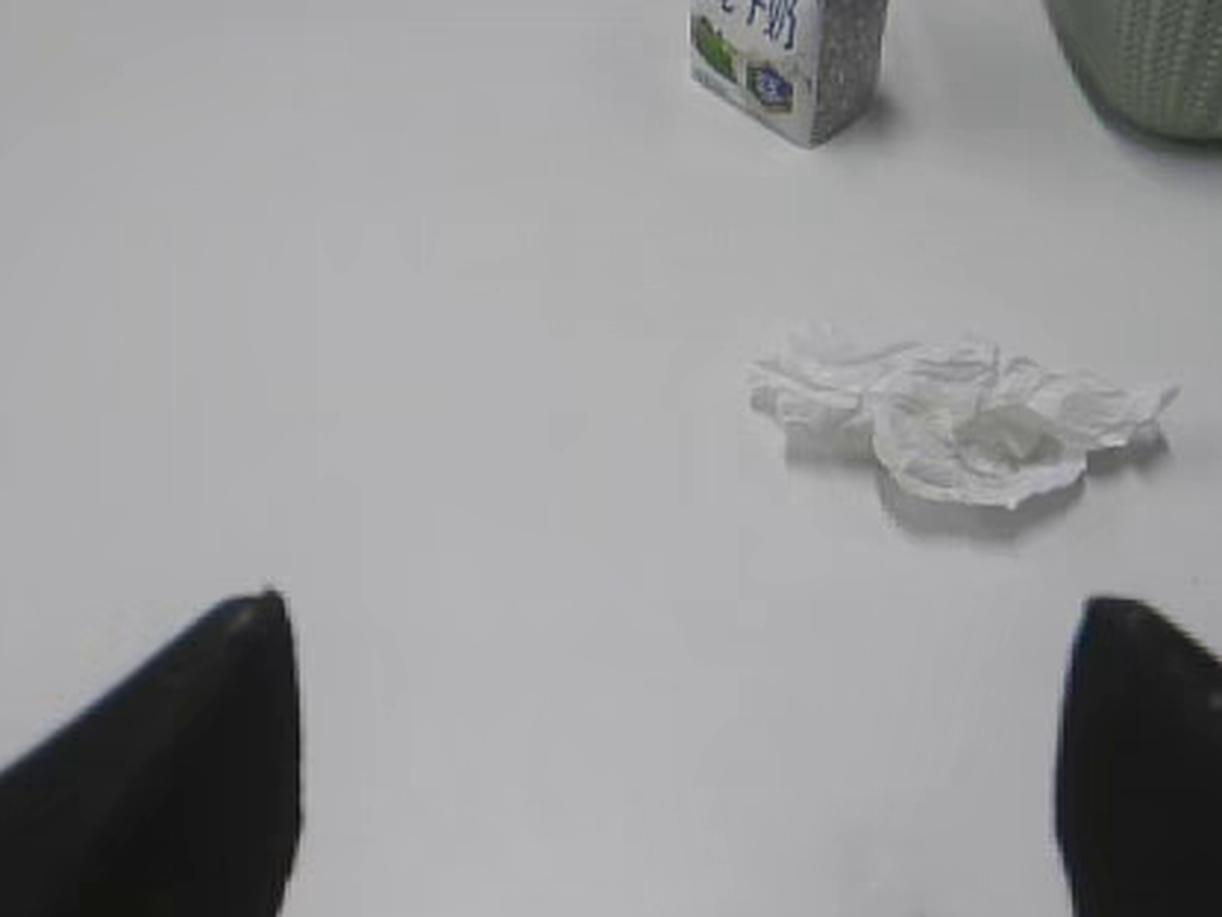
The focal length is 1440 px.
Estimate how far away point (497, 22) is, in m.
0.59
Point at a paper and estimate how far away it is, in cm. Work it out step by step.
Pixel: (973, 424)
Opposite edges: (949, 502), (969, 342)
Span in the image = sqrt((969 - 949)^2 + (502 - 342)^2) = 161 px
Real span: about 5.0 cm
Distance = focal length * real span / span in the image = 1440 * 5.0 / 161 = 44.7 cm
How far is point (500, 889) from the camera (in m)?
0.35
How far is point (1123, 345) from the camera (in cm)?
46.4
